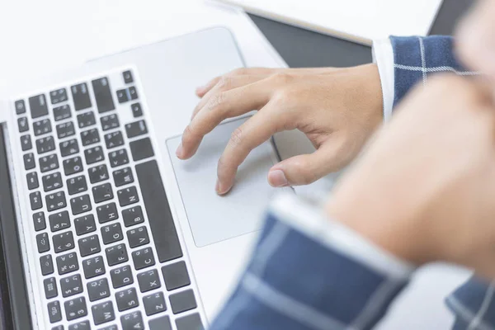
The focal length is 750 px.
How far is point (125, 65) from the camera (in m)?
0.747
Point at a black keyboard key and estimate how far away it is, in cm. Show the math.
Location: (158, 212)
Opposite edges: (145, 162), (171, 259)
Span in pixels = sqrt((171 - 145)^2 + (259 - 162)^2) = 100 px
Physical span ≈ 8.9 cm
Depth = focal length * physical span / span in pixels = 750 * 8.9 / 100 = 66.8 cm
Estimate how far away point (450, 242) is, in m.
0.426
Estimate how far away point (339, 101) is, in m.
0.682
